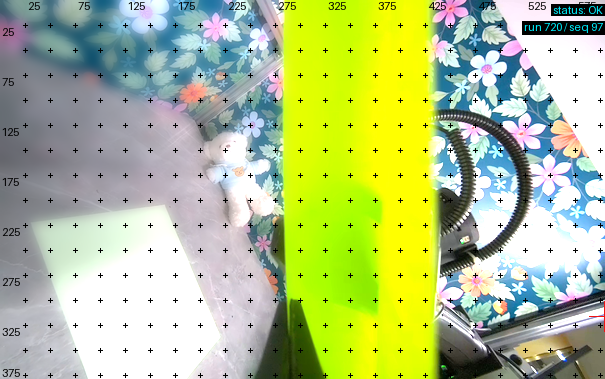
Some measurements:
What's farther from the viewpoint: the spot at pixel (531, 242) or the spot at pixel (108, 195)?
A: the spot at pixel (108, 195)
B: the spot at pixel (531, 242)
B: the spot at pixel (531, 242)
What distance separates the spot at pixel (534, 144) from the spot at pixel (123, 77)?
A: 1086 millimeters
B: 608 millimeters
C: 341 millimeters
A: 1086 millimeters
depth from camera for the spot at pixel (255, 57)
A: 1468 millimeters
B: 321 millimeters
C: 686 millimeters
C: 686 millimeters
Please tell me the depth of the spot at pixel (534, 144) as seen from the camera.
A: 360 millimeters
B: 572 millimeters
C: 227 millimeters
B: 572 millimeters
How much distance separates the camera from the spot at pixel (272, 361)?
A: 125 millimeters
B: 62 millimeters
B: 62 millimeters
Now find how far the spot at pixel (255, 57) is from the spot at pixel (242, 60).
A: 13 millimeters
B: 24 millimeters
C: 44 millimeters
C: 44 millimeters
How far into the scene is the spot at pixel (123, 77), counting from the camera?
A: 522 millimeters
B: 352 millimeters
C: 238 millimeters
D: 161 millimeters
A: 522 millimeters
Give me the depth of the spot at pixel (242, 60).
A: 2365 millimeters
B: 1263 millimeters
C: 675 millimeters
C: 675 millimeters
